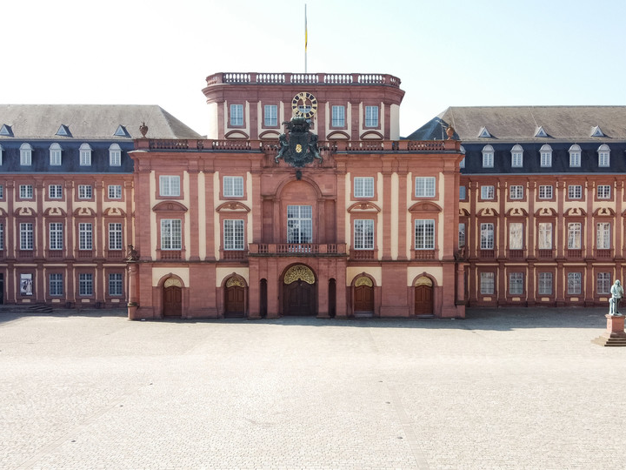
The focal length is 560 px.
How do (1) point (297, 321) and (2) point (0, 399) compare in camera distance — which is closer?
(2) point (0, 399)

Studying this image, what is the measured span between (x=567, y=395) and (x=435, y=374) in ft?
17.5

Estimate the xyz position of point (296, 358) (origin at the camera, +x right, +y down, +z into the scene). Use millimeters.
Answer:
(-849, 6131, 27803)

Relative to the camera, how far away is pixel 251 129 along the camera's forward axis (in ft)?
151

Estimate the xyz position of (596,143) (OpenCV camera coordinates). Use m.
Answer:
(25.03, -8.09, 49.58)

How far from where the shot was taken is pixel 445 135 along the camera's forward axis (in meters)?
49.5

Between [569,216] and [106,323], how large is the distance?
3941cm

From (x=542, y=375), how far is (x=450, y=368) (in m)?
3.81

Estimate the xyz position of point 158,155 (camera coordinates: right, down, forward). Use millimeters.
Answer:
(-11586, -5971, 41715)

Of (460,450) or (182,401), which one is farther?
(182,401)

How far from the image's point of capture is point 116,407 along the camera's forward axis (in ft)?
63.4

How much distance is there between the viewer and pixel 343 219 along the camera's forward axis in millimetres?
42444

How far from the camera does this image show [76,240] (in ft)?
161

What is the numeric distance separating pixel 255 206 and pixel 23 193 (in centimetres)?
2210

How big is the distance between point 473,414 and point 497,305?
3295 cm

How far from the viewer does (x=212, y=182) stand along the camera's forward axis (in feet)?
139

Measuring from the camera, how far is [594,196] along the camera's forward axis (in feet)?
161

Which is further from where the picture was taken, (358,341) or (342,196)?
(342,196)

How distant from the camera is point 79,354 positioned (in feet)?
94.2

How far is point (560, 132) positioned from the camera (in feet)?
168

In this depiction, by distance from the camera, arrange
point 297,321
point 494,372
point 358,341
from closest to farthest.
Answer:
point 494,372 < point 358,341 < point 297,321

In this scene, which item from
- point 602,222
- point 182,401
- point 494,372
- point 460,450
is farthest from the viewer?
point 602,222

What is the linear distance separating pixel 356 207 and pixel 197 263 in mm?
12719
